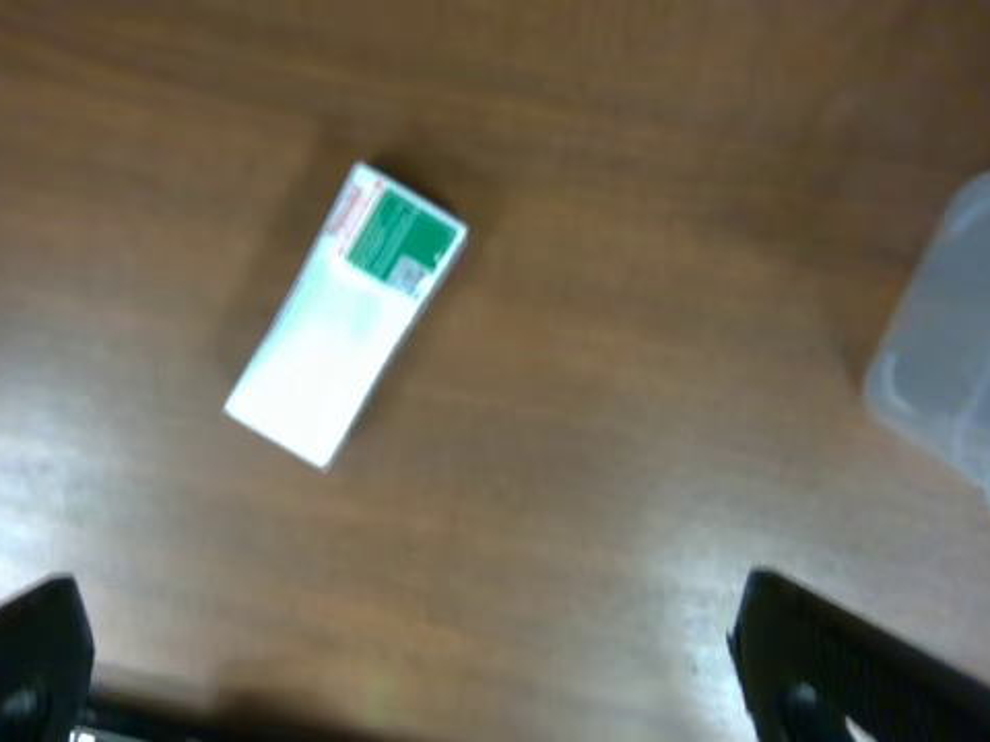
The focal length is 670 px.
<question>Is the white-and-green carton @ (x=349, y=312) sitting left or right of the fingertips?</question>
<answer>left</answer>
<question>Would the gripper still be short of the white-and-green carton @ (x=349, y=312) after advancing 46 cm in the direction it points?</question>
<answer>no</answer>
